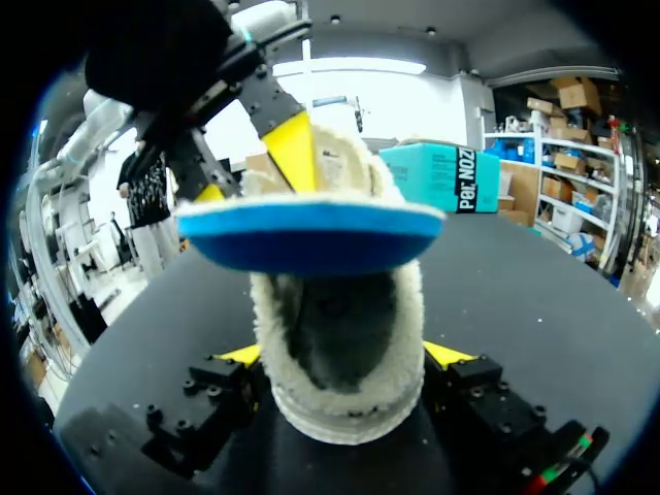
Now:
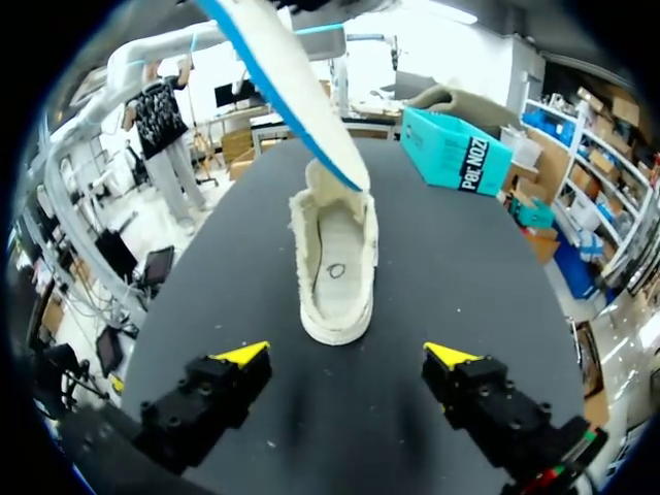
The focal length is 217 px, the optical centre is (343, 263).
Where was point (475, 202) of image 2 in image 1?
[478, 220]
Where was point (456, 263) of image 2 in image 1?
[498, 272]
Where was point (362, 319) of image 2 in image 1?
[413, 374]
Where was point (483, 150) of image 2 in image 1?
[471, 160]
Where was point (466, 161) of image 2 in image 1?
[458, 176]
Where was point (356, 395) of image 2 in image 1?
out of view
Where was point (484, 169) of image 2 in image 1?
[477, 183]
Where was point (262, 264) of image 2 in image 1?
[216, 314]
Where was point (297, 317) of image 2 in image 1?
[270, 394]
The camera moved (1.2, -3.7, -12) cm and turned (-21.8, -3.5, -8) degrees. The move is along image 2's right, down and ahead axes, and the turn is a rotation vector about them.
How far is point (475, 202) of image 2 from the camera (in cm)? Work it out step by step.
Match in image 1: (478, 220)
Lens distortion: too large to triangulate
Estimated depth ≈ 43.4 cm
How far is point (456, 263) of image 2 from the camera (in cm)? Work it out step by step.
Match in image 1: (498, 272)
Lens distortion: too large to triangulate
Estimated depth ≈ 30.0 cm
